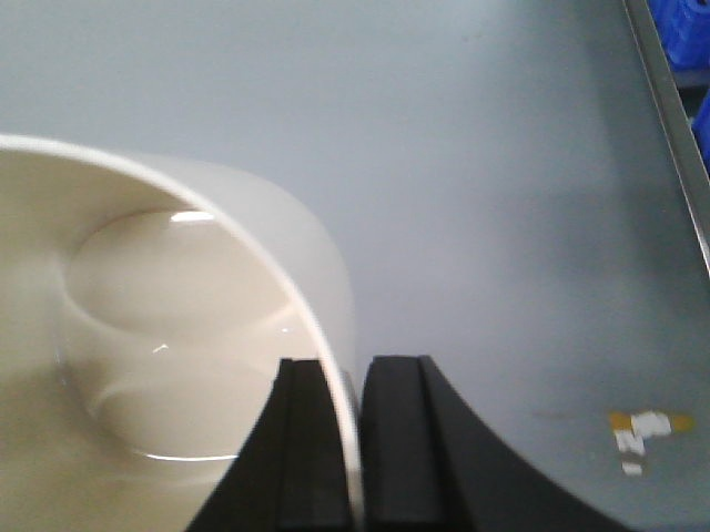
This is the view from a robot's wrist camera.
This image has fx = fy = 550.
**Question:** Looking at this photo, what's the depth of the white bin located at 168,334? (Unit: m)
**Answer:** 0.174 metres

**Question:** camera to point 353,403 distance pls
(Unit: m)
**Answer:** 0.093 metres

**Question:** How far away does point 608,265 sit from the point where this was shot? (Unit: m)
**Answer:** 1.123 metres

